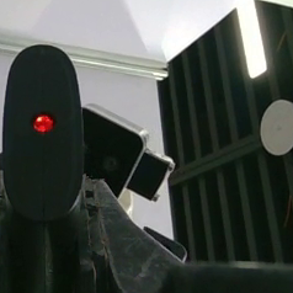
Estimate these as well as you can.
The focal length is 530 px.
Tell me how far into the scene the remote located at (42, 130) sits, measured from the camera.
0.10 meters

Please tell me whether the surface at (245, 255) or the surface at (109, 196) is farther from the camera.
the surface at (245, 255)

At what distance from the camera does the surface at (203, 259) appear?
2.91 meters

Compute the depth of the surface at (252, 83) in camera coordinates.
2.67 meters

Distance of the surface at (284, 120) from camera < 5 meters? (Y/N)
Y

